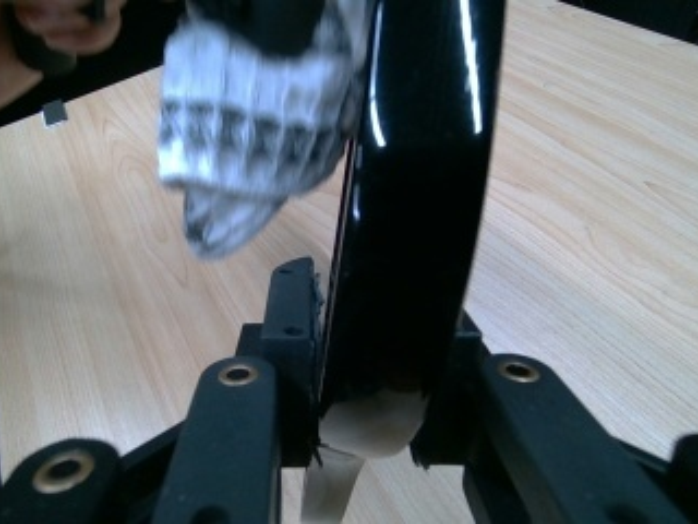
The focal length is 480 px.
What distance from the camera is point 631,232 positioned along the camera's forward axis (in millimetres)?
301

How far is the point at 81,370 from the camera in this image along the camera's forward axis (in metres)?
0.263

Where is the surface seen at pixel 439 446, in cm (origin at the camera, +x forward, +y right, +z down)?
(8.1, 1.5, 3.1)

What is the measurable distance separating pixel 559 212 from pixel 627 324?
8.6 cm

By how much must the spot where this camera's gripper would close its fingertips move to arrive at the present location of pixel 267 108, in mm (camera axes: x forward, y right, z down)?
(27, -24, -52)

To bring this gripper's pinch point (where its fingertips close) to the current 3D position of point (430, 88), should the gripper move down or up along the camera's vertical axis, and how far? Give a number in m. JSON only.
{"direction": "up", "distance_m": 0.027}

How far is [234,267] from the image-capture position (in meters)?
0.306

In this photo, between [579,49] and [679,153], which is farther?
[579,49]

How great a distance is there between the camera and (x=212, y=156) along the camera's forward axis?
0.140 meters

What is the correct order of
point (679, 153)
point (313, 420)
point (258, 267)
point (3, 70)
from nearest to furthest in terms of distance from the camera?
point (313, 420) → point (3, 70) → point (258, 267) → point (679, 153)

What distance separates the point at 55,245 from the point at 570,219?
14.07 inches

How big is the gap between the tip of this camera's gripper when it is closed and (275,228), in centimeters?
22.3

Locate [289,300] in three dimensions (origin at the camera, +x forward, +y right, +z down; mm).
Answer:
(92, -12, 7)

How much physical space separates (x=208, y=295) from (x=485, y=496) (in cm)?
24.5

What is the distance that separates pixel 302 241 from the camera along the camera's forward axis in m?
0.317

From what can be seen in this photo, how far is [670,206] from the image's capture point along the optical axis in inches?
12.31

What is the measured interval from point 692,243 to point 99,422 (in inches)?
13.79

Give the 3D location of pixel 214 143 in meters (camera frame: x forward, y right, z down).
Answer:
(0.140, -0.041, -0.036)

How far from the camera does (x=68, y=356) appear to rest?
0.885ft

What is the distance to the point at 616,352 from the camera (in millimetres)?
250

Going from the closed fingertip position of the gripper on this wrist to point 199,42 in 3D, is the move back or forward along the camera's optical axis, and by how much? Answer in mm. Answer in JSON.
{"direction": "forward", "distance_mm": 22}

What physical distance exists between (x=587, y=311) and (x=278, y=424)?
24.7 centimetres

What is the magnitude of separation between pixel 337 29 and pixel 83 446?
0.120 meters

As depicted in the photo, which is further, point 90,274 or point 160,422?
point 90,274

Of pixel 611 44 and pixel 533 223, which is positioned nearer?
pixel 533 223

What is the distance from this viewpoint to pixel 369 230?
5.8 centimetres

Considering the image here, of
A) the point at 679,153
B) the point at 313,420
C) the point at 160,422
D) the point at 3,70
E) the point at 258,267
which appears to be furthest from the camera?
the point at 679,153
